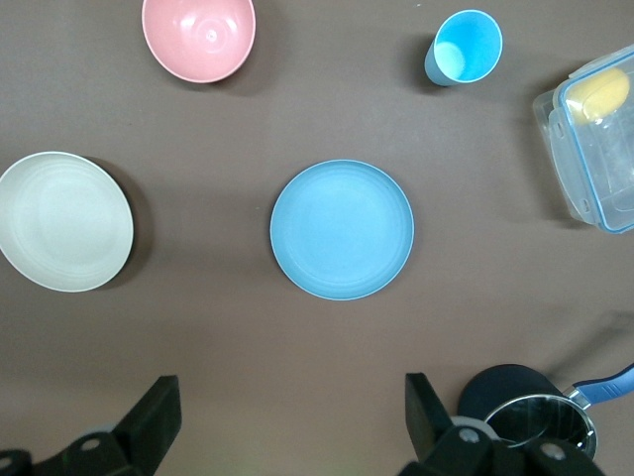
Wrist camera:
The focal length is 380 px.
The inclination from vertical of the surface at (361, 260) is 89 deg.
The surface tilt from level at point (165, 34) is 46 deg.
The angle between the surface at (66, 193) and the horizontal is 1 deg.
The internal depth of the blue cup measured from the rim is 5.8 centimetres.
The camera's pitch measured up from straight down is 11 deg.
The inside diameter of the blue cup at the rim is 7.1 centimetres.
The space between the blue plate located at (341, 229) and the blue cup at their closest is 12.9 centimetres.
